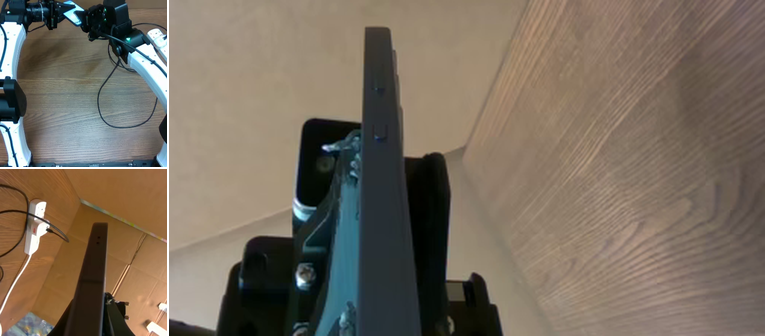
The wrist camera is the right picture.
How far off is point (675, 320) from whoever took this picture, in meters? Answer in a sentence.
Measured from the camera, point (675, 320) is 0.532 m away.
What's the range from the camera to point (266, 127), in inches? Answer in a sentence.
Measured from the camera, point (266, 127) is 20.6 in away.
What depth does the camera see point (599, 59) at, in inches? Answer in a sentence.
From where the picture was taken, point (599, 59) is about 18.8 in away.
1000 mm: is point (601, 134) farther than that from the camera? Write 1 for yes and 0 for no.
0
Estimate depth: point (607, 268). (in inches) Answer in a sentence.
The depth of point (607, 268) is 24.1 in.
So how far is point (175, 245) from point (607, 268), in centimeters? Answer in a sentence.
As the crow flies, point (175, 245) to point (607, 268) is 60.3 cm.
